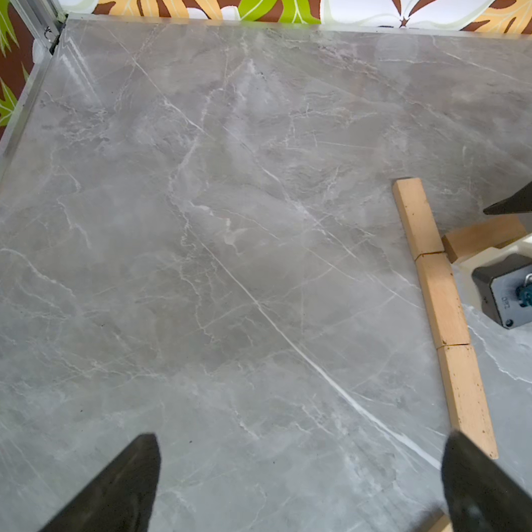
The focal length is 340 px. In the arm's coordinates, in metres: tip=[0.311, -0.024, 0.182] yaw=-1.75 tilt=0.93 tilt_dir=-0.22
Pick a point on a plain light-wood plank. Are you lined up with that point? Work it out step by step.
Plain light-wood plank: at (470, 418)
Where the gripper would land, going straight down: (286, 447)
Offset right in the image ≈ 0.134 m
Offset up in the image ≈ 0.016 m
Image right, in the arm's axes = (cos(yaw), sin(yaw)) = (cos(-1.75), sin(-1.75)) = (-0.178, -0.984)
Image up, in the arm's axes = (-sin(yaw), cos(yaw)) = (0.984, -0.178)
Move = offset right * image right + offset up * image up = 0.134 * (-0.178, -0.984) + 0.016 * (0.984, -0.178) = (-0.008, -0.135) m
Target = tip + move = (0.311, -0.024) + (-0.008, -0.135) = (0.303, -0.159) m
Distance to move = sqrt((-0.008)^2 + (-0.135)^2) = 0.135 m
Lined up (within 0.02 m)? 0.135 >= 0.02, so no
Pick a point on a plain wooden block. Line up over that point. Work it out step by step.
Plain wooden block: at (423, 236)
Where the gripper would land, going straight down: (286, 447)
Offset right in the image ≈ 0.122 m
Offset up in the image ≈ 0.158 m
Image right, in the arm's axes = (cos(yaw), sin(yaw)) = (cos(-1.75), sin(-1.75)) = (-0.178, -0.984)
Image up, in the arm's axes = (-sin(yaw), cos(yaw)) = (0.984, -0.178)
Move = offset right * image right + offset up * image up = 0.122 * (-0.178, -0.984) + 0.158 * (0.984, -0.178) = (0.134, -0.148) m
Target = tip + move = (0.311, -0.024) + (0.134, -0.148) = (0.445, -0.172) m
Distance to move = sqrt(0.134^2 + (-0.148)^2) = 0.200 m
Lined up before moving (within 0.02 m)? 0.200 >= 0.02, so no
